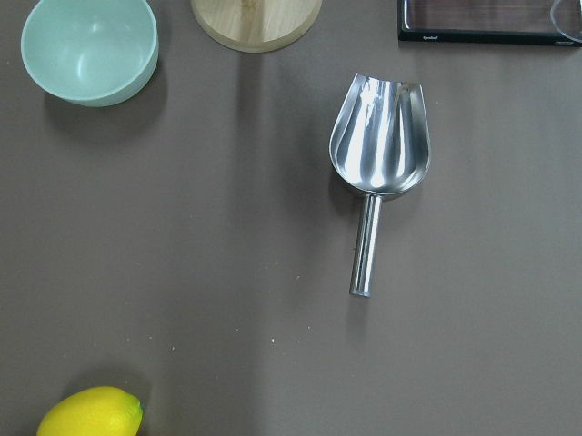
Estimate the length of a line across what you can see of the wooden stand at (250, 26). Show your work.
True span ~ 12.1 cm
Edge pixels: (201, 26), (310, 26)
Span in the image = 310 - 201 = 109 px
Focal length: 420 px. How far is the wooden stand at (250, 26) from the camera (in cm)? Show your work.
Depth = focal length * true span / span in the image = 420 * 12.1 / 109 = 46.6 cm
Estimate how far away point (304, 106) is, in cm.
45.5
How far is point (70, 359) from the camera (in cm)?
40.8
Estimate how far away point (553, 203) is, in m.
0.43
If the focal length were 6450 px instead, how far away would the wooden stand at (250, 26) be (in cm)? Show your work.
Depth = focal length * true span / span in the image = 6450 * 12.1 / 109 = 716.0 cm
